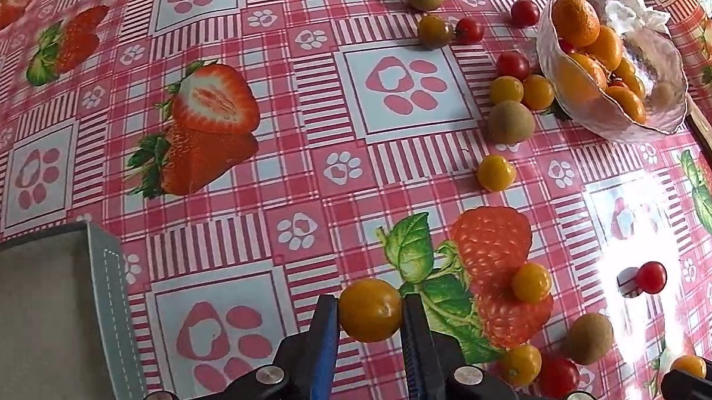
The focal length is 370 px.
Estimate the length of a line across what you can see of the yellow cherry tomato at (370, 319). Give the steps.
Physical span ≈ 2.2 cm
Edge pixels: (370, 278), (370, 343)
Apparent span = 343 − 278 = 65 px
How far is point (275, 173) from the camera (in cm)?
18.8
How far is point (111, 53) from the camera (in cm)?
20.3
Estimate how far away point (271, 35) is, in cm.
21.7
